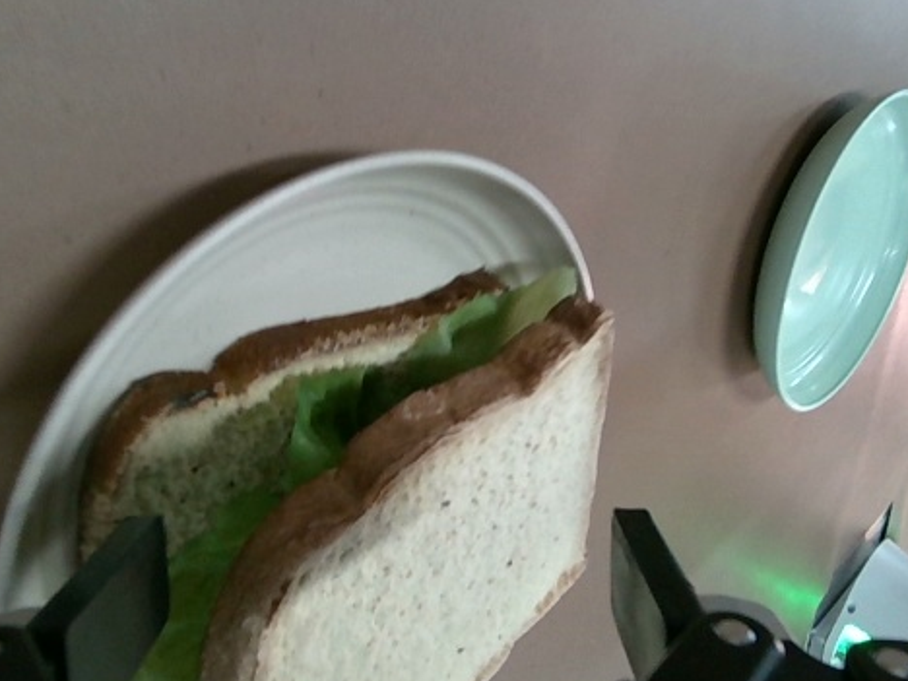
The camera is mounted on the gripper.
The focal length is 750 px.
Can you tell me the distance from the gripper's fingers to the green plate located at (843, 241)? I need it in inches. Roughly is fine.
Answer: Around 16 inches, I'd say.
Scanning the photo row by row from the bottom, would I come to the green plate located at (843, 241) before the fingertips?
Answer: No.
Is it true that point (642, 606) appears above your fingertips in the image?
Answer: No.
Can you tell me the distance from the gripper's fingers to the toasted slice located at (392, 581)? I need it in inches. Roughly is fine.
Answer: Around 1 inch, I'd say.
